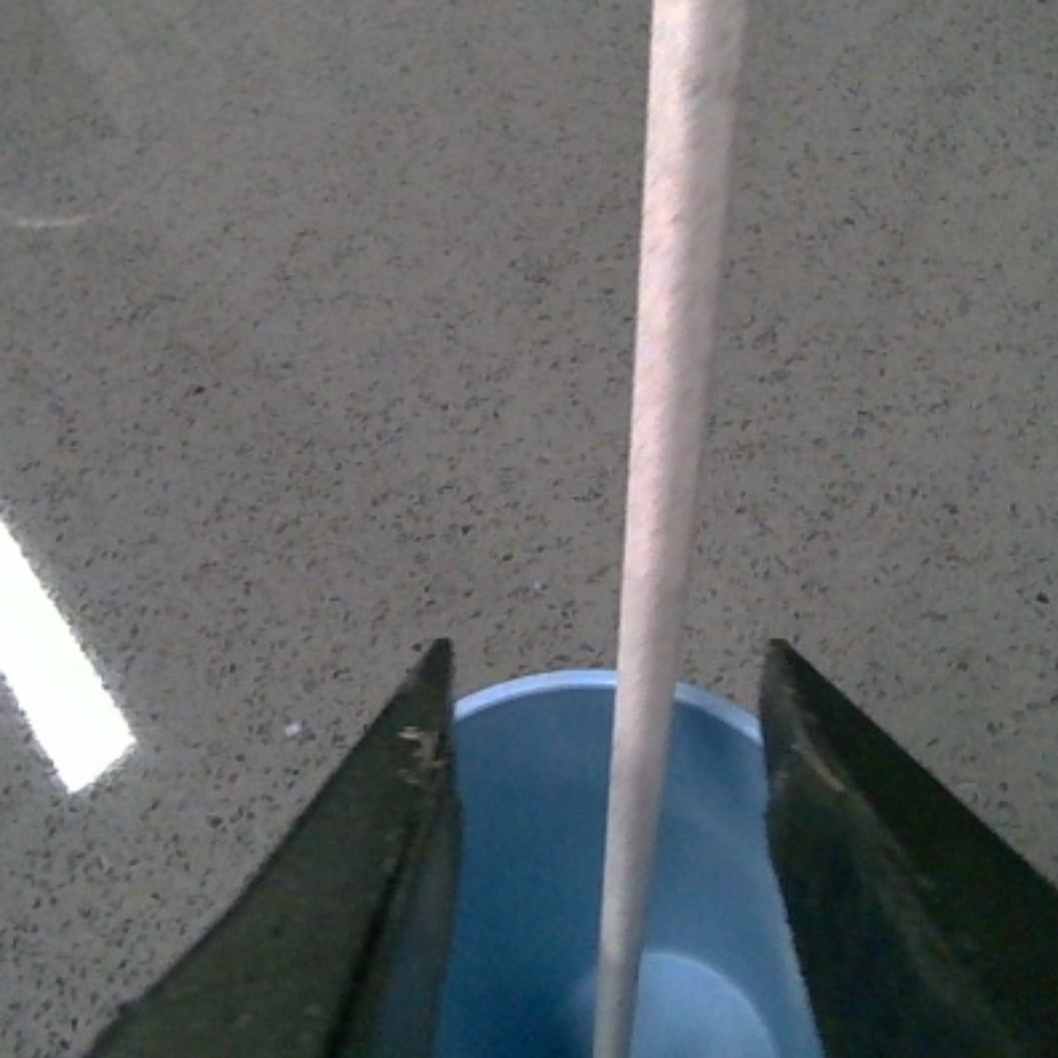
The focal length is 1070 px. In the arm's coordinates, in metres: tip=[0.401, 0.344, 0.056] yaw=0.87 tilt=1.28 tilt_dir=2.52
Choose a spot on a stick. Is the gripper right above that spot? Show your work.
Stick: at (674, 367)
Spot straight below the gripper: (714, 1047)
Error right in the image ≈ 0.012 m (measured in the arm's xy plane; from this camera angle, the point appears left of the landing spot)
Error up in the image ≈ 0.005 m
Image right, in the arm's axes = (cos(yaw), sin(yaw)) = (cos(0.87), sin(0.87)) = (0.645, 0.764)
Image up, in the arm's axes = (-sin(yaw), cos(yaw)) = (-0.764, 0.645)
Move = error right × image right + error up × image up = 0.012 × (0.645, 0.764) + 0.005 × (-0.764, 0.645) = (0.004, 0.012) m
Goal = tip + move = (0.401, 0.344) + (0.004, 0.012) = (0.405, 0.356) m
Length of the move = √(0.004² + 0.012²) = 0.013 m
Lined up (within 0.02 m)? 0.013 < 0.02, so yes
